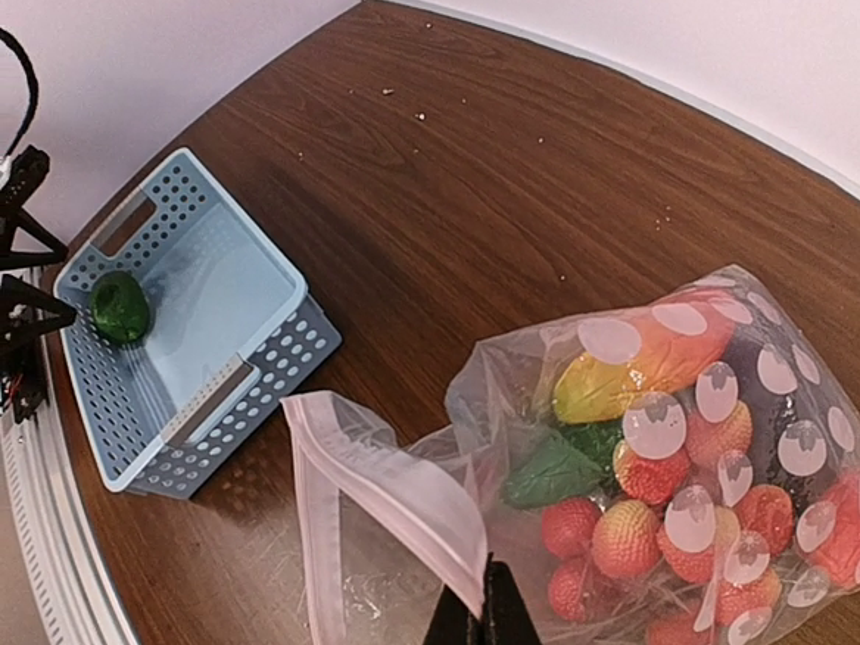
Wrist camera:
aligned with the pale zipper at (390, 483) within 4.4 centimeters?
Yes
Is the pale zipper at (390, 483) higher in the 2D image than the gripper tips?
Yes.
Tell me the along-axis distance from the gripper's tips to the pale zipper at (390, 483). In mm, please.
11 millimeters more.
